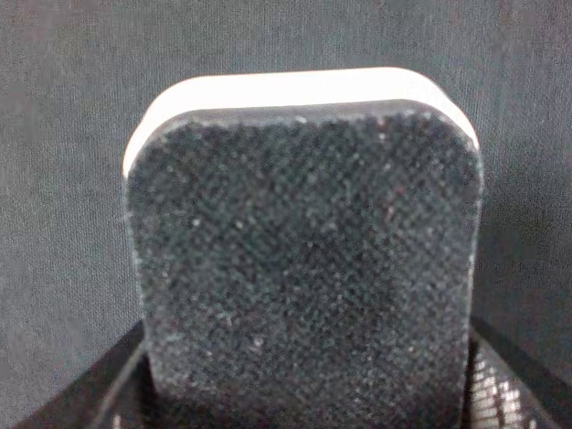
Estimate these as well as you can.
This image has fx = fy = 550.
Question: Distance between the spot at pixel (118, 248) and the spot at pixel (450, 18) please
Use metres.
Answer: 0.210 metres

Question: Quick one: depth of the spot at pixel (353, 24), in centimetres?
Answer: Approximately 27.9 centimetres.

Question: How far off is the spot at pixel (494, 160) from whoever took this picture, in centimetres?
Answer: It's about 29.2 centimetres away.

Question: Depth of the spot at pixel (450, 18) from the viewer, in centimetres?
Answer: Roughly 27.9 centimetres.

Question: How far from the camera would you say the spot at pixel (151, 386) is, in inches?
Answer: Maybe 4.4 inches.

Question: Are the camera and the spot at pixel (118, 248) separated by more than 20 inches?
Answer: No.

